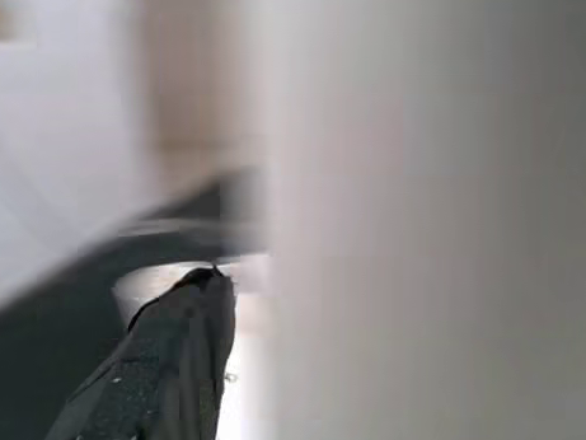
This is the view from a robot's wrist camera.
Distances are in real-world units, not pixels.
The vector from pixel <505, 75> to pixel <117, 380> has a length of 57 mm.
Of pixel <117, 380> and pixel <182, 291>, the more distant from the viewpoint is pixel <182, 291>.
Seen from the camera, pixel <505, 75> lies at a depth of 45 mm.
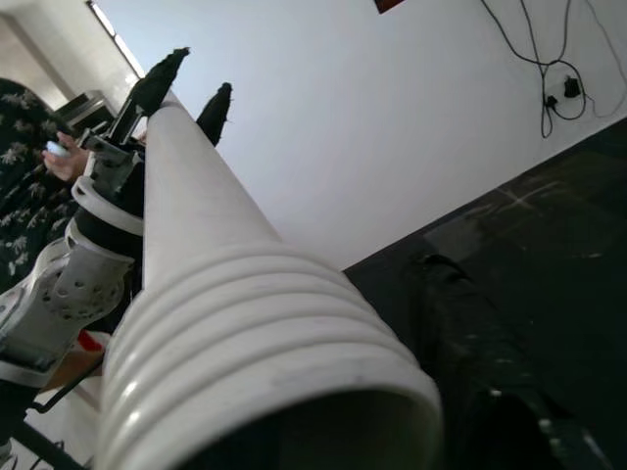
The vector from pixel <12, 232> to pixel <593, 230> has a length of 1270 mm.
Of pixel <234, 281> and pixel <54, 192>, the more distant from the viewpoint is pixel <54, 192>.
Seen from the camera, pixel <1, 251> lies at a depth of 1024 mm.
